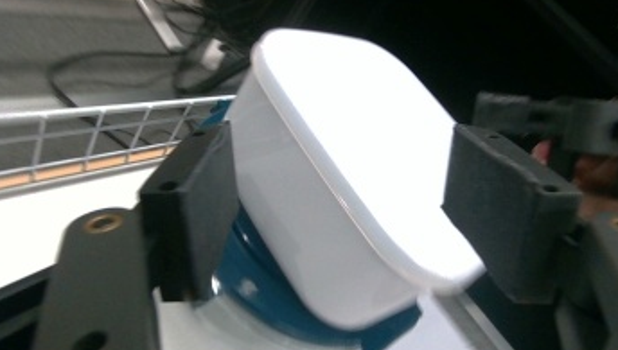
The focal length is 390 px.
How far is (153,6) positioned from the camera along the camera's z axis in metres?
1.90

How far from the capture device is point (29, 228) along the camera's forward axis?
198 millimetres

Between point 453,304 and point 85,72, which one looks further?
point 85,72

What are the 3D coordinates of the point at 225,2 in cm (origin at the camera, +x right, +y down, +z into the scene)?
(-43.0, -89.2, 197.6)

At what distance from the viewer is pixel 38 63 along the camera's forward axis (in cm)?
132.7

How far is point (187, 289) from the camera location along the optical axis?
7.7cm

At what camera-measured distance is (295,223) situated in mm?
164

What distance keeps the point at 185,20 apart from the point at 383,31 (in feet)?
3.74

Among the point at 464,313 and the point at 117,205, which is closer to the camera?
the point at 117,205

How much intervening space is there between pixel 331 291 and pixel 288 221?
0.03 meters

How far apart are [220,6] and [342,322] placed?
6.958 ft

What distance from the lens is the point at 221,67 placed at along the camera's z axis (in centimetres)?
192.8

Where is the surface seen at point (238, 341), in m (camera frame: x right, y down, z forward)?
(-0.038, 0.090, 0.214)

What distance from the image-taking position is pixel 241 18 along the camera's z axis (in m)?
1.96

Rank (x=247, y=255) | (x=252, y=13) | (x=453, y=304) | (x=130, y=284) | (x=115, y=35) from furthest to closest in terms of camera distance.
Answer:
(x=252, y=13) → (x=115, y=35) → (x=453, y=304) → (x=247, y=255) → (x=130, y=284)

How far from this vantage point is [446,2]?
1218 mm

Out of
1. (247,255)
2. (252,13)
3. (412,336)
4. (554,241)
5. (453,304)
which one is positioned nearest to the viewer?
(554,241)

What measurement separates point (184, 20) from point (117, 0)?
12.37 inches

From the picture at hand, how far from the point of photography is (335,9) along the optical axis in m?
1.44

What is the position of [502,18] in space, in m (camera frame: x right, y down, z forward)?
(0.583, -0.472, 1.142)

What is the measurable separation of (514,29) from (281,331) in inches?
49.49

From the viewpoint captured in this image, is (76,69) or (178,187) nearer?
(178,187)
